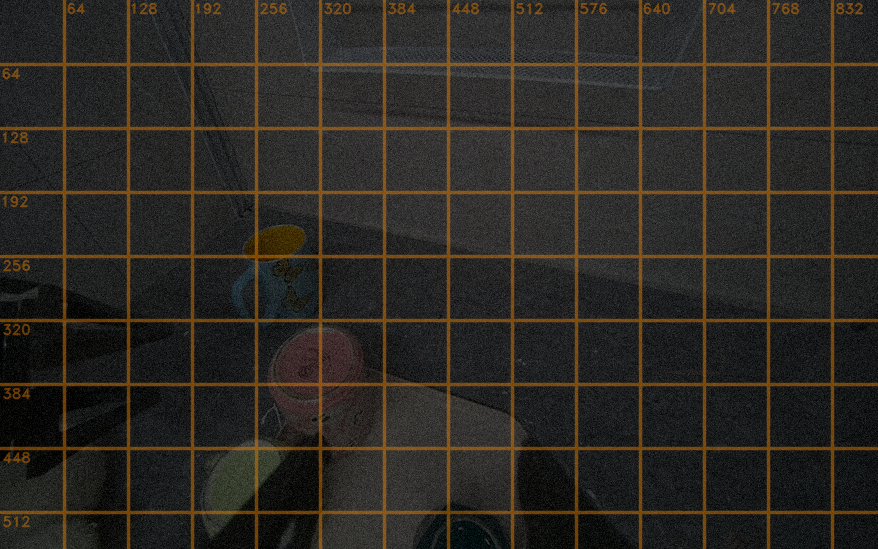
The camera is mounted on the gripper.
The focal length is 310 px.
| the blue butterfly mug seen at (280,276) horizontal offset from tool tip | 18.2 cm to the left |
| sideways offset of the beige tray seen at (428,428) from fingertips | 1.4 cm to the right |
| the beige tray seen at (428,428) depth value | 35.7 cm |
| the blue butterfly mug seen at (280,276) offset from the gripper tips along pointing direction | 31.1 cm |
